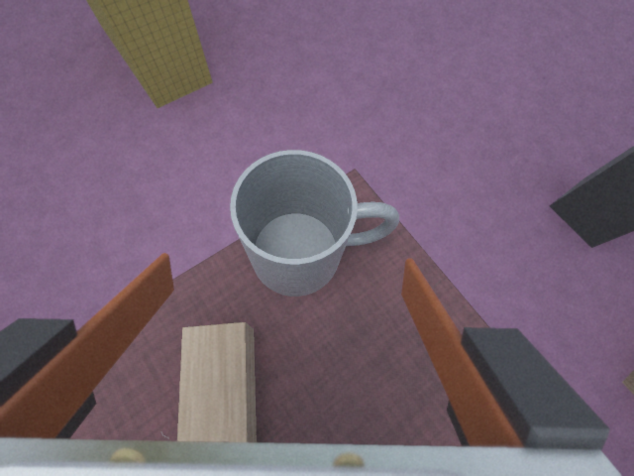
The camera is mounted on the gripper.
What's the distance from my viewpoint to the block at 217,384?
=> 20.4 cm
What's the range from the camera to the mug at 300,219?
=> 29.1 cm
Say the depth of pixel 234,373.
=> 20.7 cm
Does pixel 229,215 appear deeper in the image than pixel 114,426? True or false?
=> true
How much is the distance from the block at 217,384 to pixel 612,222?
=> 146.0 cm
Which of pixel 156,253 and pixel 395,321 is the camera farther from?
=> pixel 156,253
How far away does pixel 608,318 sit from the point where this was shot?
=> 119.4 cm
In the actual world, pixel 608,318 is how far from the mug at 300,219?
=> 142.0 cm
